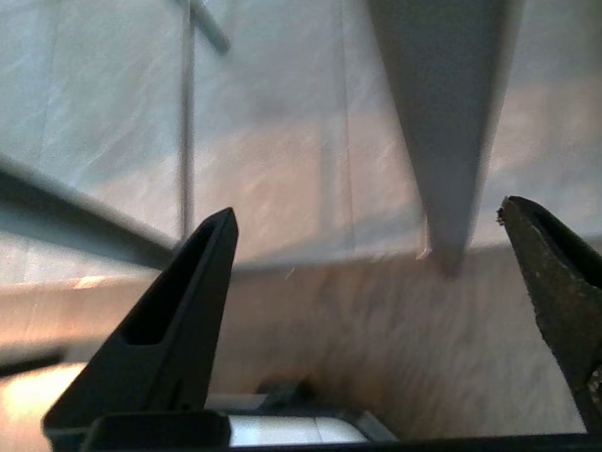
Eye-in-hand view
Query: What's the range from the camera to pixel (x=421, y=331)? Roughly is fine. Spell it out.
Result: fifty-one centimetres
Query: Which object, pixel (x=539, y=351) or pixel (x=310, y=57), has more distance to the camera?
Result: pixel (x=310, y=57)
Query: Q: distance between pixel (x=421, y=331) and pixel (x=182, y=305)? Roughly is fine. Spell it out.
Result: forty-eight centimetres
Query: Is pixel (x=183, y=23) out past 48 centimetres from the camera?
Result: yes
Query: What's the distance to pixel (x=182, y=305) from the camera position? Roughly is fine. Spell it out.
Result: eight centimetres
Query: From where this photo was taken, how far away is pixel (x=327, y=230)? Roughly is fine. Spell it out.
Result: fifty-nine centimetres
